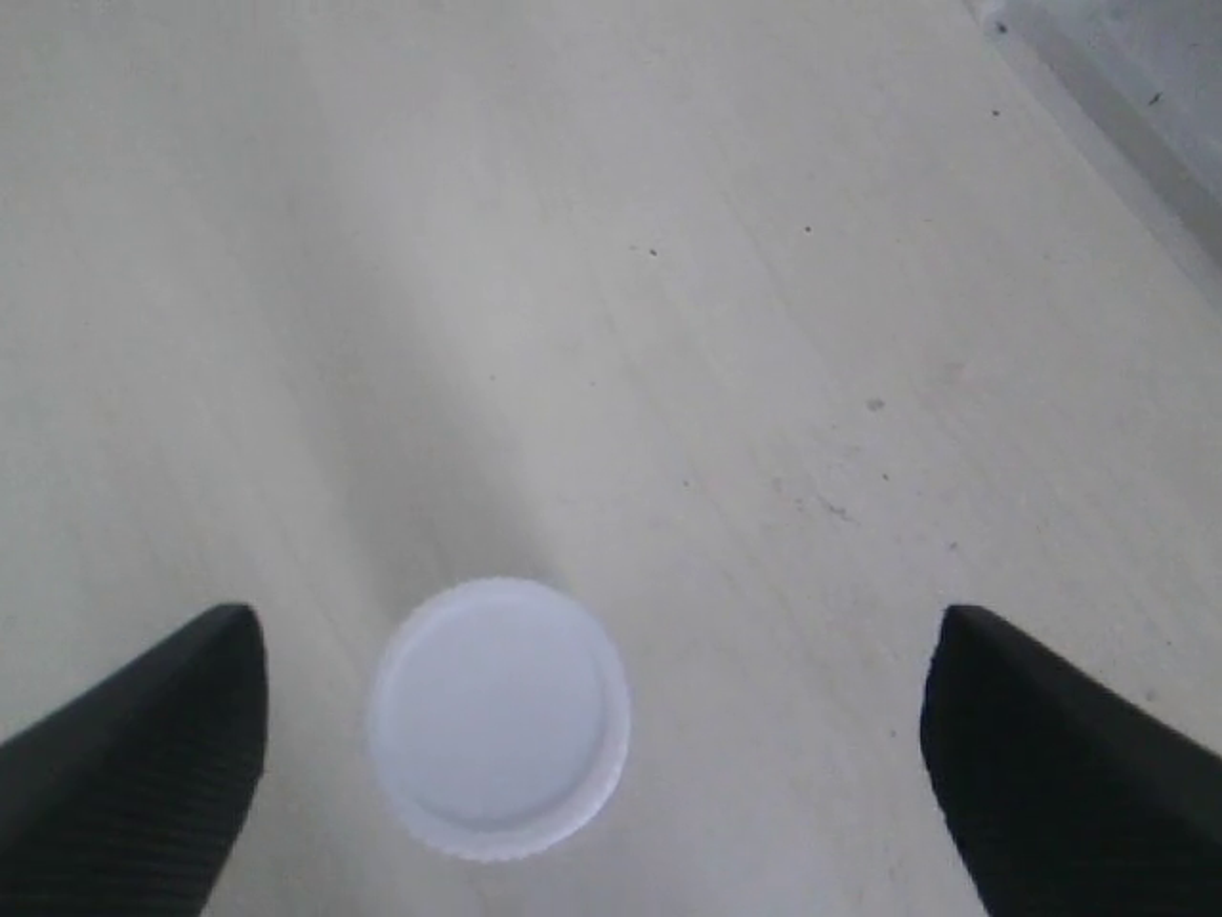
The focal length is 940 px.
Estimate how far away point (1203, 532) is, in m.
0.212
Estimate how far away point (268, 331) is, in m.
0.228
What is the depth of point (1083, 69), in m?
0.253
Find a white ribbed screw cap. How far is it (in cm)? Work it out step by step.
Pixel: (501, 715)
Edge pixels: (499, 577), (499, 860)
Size in pixels = 860 - 577 = 283 px
Physical size ≈ 3.6 cm
Distance from the camera = focal length × physical size / size in pixels = 940 × 3.6 / 283 = 12.0 cm
